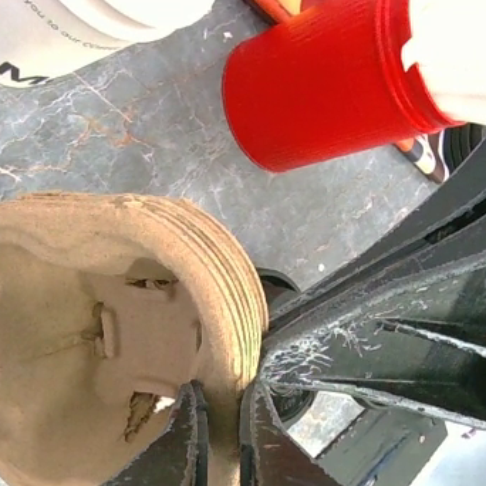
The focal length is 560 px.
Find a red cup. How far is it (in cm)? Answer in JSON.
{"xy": [319, 87], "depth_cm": 36.0}
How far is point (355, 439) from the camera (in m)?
0.533
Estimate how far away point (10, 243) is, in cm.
16.7
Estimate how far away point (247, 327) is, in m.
0.140
